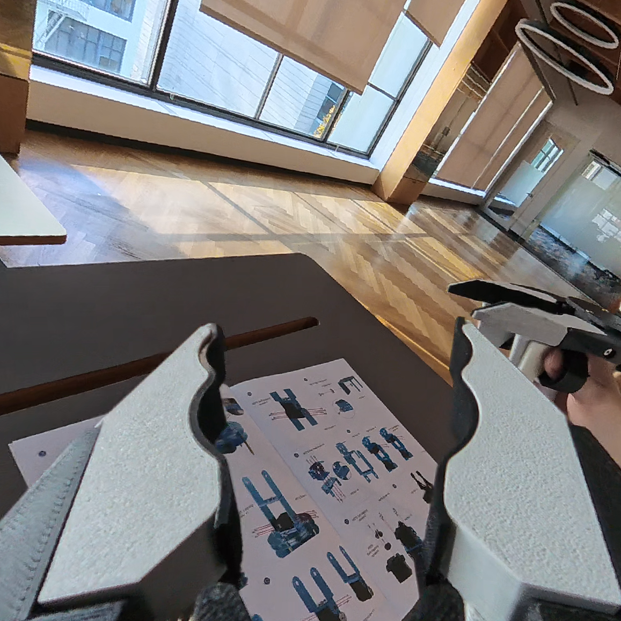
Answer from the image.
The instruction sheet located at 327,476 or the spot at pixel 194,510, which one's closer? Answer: In this photo, of the spot at pixel 194,510 and the instruction sheet located at 327,476, the one closer to the camera is the spot at pixel 194,510.
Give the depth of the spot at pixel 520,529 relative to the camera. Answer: In this image, the depth of the spot at pixel 520,529 is roughly 0.06 meters.
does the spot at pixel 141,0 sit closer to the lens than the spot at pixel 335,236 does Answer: yes
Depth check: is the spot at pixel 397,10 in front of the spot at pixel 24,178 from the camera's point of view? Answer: no
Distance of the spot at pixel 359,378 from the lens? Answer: The distance between the lens and the spot at pixel 359,378 is 0.62 meters.
